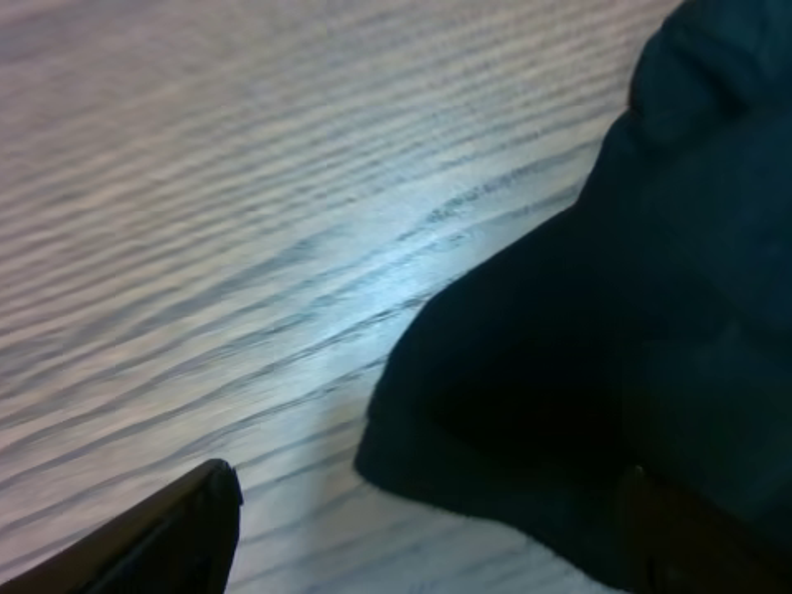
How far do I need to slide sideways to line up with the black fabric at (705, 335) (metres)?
0.069 m to the right
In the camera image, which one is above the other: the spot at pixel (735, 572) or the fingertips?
the fingertips
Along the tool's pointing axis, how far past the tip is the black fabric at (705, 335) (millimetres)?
45 mm
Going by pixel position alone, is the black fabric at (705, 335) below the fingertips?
no
